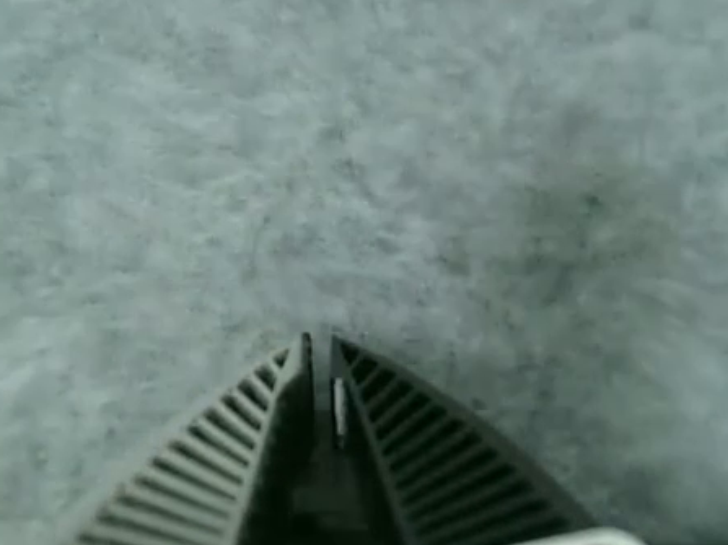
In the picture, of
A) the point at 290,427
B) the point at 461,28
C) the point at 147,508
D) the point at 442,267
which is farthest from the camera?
the point at 461,28

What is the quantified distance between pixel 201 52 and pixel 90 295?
68 millimetres

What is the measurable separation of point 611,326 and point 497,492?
0.068 metres

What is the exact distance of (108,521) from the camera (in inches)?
3.53

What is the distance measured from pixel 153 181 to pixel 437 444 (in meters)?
0.100

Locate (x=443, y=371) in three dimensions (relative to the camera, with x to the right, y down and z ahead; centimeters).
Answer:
(1.6, 1.9, 14.4)

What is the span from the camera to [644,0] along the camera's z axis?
182mm

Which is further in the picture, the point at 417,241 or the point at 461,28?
the point at 461,28

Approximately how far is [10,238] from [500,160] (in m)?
0.109

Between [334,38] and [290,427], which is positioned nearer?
[290,427]

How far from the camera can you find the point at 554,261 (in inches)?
6.09

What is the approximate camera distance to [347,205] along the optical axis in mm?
164

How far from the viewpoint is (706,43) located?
0.176m

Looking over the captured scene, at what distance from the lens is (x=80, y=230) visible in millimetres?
162

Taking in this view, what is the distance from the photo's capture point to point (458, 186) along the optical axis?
0.164m

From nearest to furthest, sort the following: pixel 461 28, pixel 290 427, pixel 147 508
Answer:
1. pixel 147 508
2. pixel 290 427
3. pixel 461 28

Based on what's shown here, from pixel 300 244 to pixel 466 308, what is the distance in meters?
0.039

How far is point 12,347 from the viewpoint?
0.496 feet

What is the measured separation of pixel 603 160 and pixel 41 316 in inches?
4.93

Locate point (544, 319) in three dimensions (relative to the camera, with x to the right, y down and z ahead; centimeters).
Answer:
(3.6, 1.0, 14.8)

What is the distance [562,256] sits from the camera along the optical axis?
155 millimetres

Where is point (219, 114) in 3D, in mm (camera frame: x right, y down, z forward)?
(-35, -38, 176)

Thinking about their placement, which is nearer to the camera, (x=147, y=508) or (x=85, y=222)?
(x=147, y=508)
